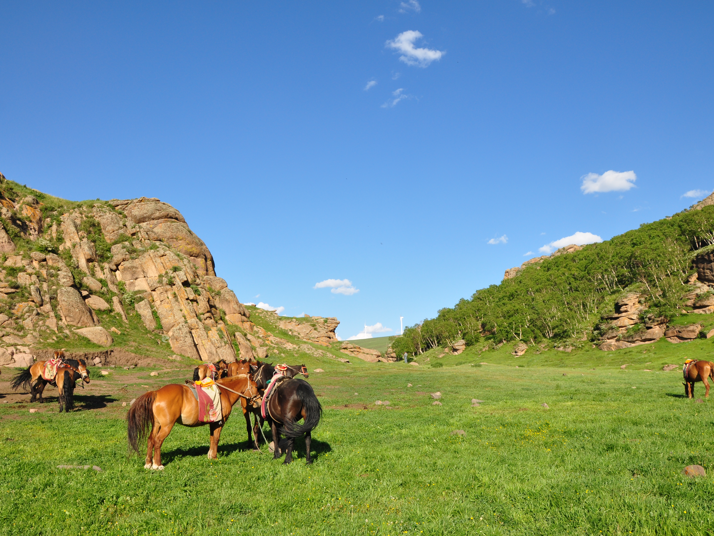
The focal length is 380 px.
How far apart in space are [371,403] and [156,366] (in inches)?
1001

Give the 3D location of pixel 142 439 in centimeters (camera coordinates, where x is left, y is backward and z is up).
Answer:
(556, -996, -446)

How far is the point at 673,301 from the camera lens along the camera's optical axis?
252ft

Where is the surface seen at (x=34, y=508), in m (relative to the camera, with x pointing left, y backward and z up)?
(6.11, -7.29, -4.56)

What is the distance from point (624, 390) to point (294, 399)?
81.8 ft

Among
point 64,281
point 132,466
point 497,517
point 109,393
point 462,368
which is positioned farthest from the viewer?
point 462,368

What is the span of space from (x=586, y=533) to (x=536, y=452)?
16.9 ft

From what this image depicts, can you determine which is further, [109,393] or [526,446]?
[109,393]

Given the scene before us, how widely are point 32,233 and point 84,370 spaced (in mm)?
34284

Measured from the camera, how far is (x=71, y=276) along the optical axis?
41.9m

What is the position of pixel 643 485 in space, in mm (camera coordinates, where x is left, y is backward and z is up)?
(-5933, -7937, -4500)

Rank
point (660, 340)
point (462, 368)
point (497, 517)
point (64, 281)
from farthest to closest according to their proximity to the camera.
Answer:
point (660, 340) > point (462, 368) > point (64, 281) > point (497, 517)

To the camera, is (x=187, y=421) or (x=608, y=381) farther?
(x=608, y=381)

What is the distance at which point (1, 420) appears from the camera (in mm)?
16136

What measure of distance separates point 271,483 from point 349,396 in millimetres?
19698

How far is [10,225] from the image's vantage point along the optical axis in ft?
135

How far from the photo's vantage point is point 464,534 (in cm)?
635

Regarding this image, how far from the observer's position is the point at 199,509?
7405 mm

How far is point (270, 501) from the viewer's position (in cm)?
779

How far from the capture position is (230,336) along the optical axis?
5397cm

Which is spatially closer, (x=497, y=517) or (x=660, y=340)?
(x=497, y=517)

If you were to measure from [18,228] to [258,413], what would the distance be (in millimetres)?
46359

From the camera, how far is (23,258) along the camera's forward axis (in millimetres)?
39072
